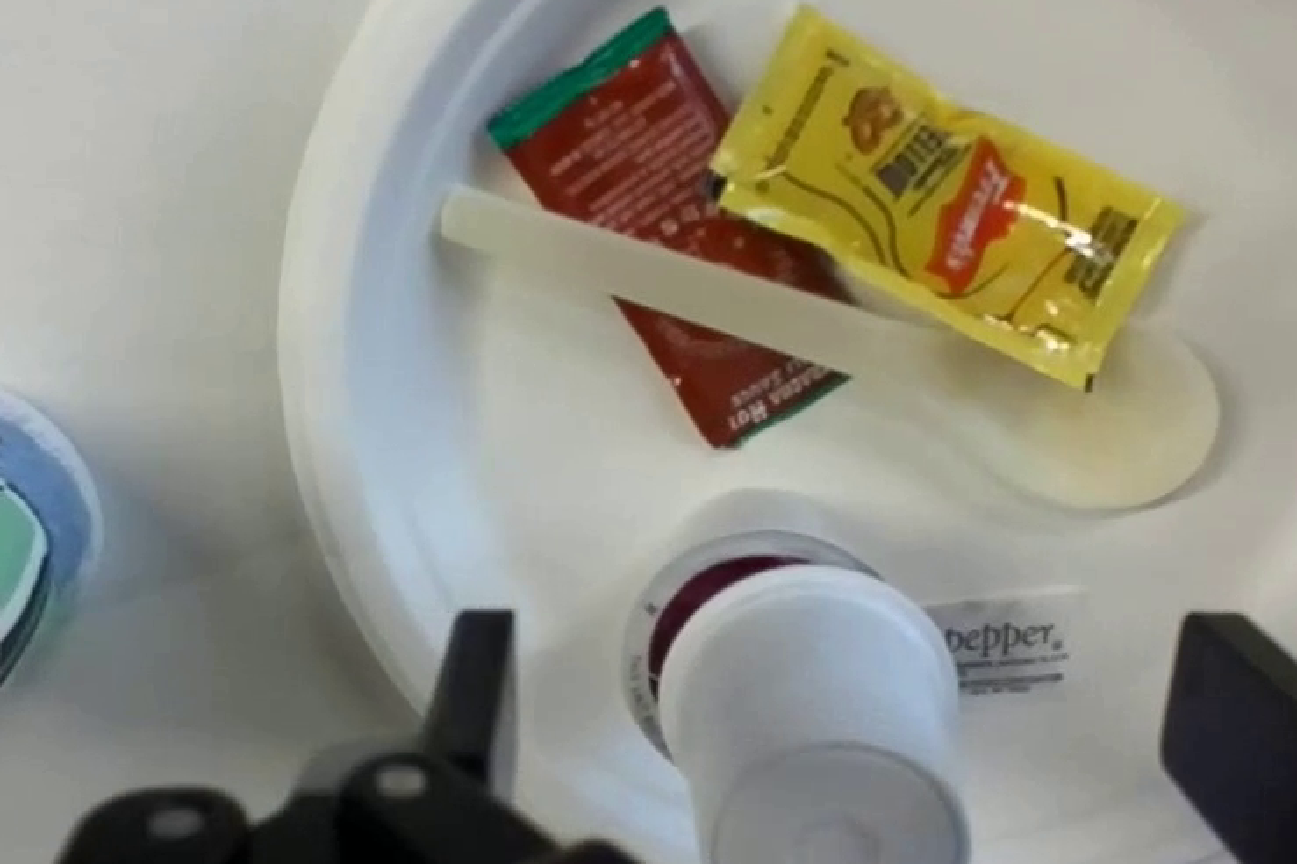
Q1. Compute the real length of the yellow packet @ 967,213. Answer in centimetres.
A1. 7.8

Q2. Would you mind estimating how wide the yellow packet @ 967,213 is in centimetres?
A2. 3.5

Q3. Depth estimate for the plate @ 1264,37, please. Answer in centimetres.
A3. 21.8

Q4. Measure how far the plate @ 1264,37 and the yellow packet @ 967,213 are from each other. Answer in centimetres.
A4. 5.6

